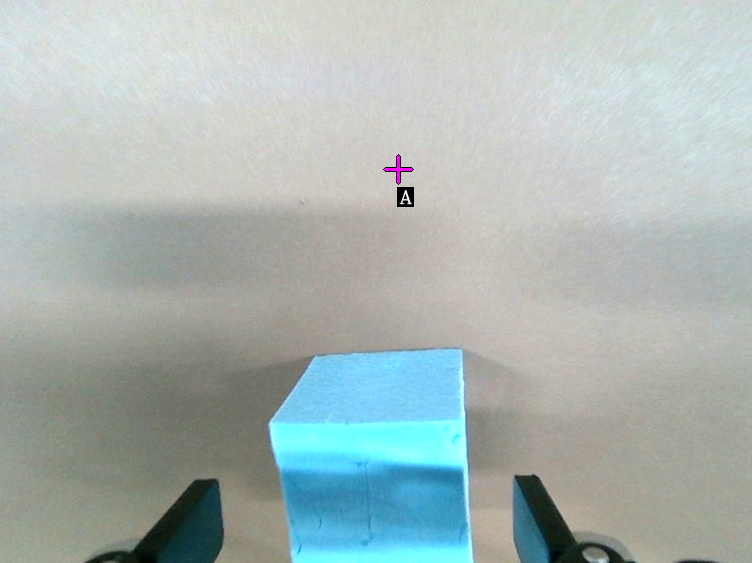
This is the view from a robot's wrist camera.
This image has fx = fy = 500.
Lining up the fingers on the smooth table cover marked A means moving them 1 cm to the right and 11 cm up.
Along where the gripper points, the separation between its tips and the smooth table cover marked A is 3 cm.
